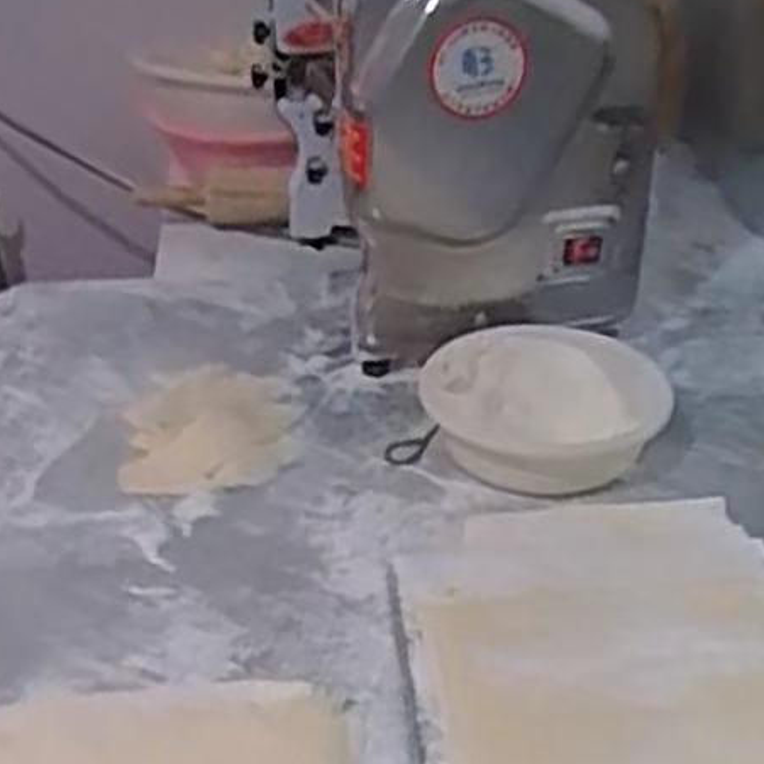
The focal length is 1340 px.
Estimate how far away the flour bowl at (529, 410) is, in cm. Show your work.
Endpoints: (417, 394), (673, 407)
True size ≈ 20.4 cm
Apparent size = √((673 − 417)² + (407 − 394)²) = 256 px
Distance from the camera = focal length × true size ÷ apparent size = 1340 × 20.4 ÷ 256 = 106.8 cm
